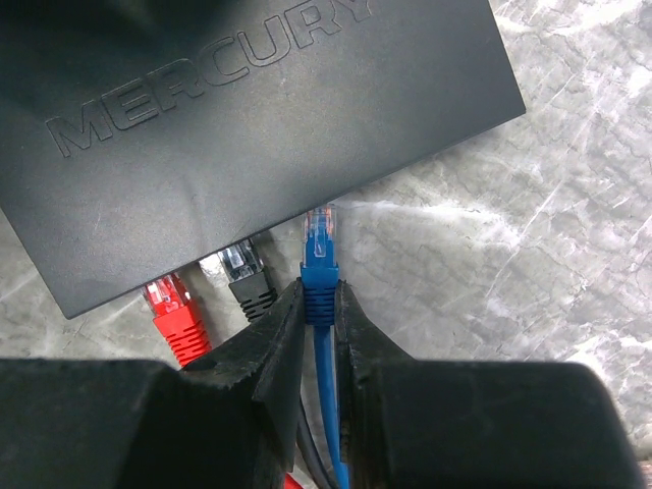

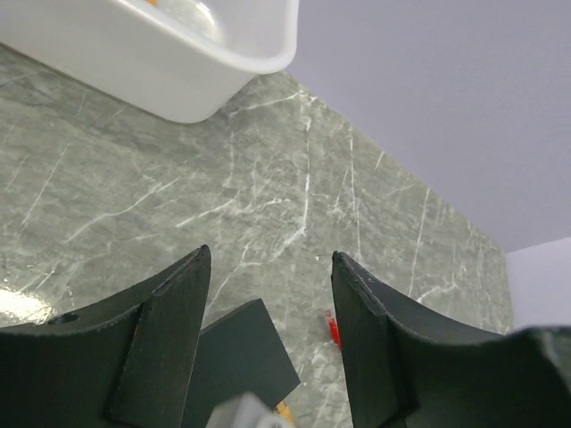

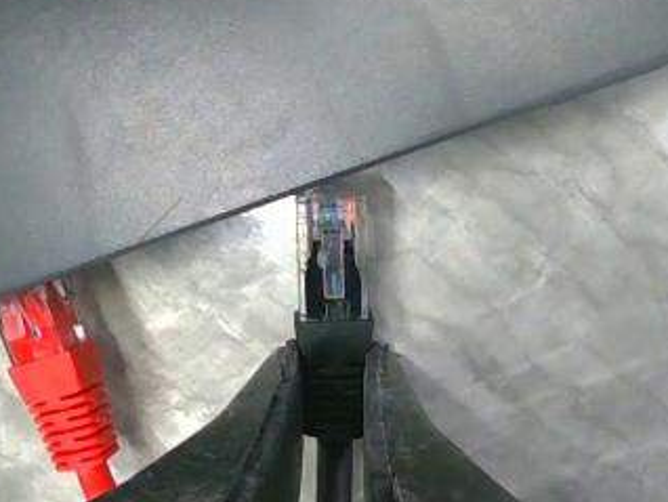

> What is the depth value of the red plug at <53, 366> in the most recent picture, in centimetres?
15.0 centimeters
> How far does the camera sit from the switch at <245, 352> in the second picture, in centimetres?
34.2 centimeters
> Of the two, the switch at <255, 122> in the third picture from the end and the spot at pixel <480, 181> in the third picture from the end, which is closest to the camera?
the switch at <255, 122> in the third picture from the end
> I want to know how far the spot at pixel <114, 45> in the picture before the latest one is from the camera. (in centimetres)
29.3 centimeters
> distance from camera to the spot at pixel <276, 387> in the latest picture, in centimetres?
12.2 centimeters
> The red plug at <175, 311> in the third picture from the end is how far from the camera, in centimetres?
13.9 centimeters
